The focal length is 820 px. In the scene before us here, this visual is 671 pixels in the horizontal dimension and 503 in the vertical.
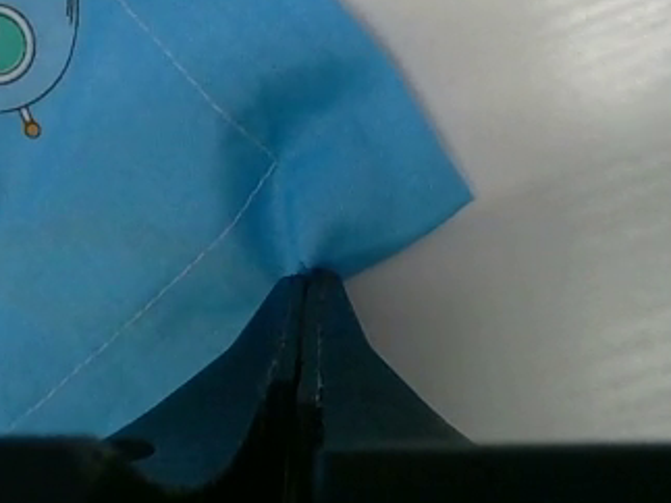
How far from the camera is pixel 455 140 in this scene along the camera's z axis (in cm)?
14.2

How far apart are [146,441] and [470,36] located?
3.54 inches

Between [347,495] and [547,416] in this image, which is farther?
[547,416]

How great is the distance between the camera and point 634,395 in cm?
14.5

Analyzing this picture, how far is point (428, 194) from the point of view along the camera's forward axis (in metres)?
0.143

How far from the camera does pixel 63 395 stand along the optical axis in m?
0.162

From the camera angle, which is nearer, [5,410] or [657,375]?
[657,375]

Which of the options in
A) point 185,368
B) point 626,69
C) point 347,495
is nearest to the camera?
point 347,495

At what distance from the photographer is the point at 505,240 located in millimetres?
144

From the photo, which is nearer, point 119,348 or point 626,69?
point 626,69

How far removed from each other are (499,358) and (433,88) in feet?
0.162

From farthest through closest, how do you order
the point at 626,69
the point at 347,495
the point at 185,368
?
1. the point at 185,368
2. the point at 626,69
3. the point at 347,495

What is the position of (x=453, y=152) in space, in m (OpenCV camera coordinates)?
(0.021, -0.017, 0.142)

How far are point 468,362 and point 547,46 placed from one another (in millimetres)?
57

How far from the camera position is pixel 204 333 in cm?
15.5

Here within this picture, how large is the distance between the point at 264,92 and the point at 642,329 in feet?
0.255

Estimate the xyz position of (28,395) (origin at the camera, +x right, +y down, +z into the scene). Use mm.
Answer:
(-60, 28, 163)

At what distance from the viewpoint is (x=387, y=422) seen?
0.085m

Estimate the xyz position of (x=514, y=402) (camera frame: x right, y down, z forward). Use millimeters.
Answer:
(32, 27, 149)

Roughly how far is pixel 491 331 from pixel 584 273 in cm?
1.9

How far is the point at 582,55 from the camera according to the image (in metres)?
0.136

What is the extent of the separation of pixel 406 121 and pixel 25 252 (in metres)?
0.076

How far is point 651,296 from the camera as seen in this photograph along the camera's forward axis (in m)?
0.142
